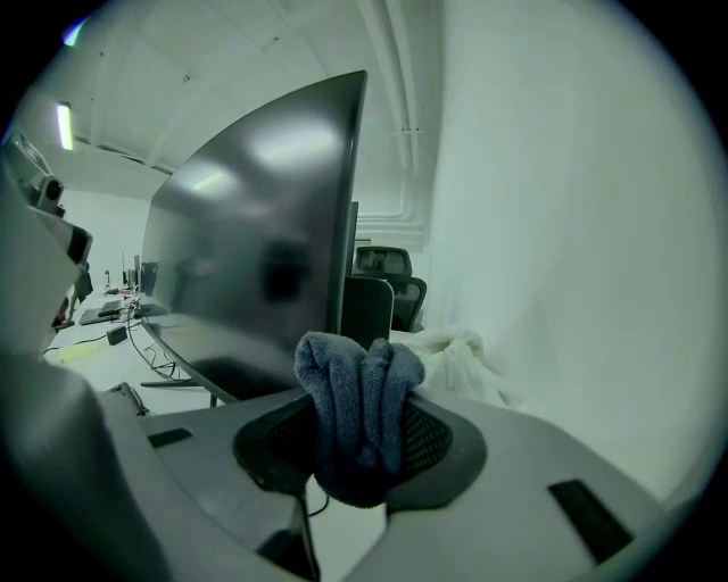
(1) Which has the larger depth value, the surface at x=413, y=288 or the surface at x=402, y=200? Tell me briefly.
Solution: I'd go with the surface at x=402, y=200.
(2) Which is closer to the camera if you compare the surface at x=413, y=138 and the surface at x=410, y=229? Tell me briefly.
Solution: The surface at x=413, y=138 sits closer.
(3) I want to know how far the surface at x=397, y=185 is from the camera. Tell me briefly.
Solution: The surface at x=397, y=185 sits about 9.2 ft away.
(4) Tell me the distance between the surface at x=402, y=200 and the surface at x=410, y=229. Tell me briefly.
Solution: Just about 1.9 ft.
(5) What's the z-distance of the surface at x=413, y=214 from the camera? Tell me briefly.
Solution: Estimated at 8.8 ft.
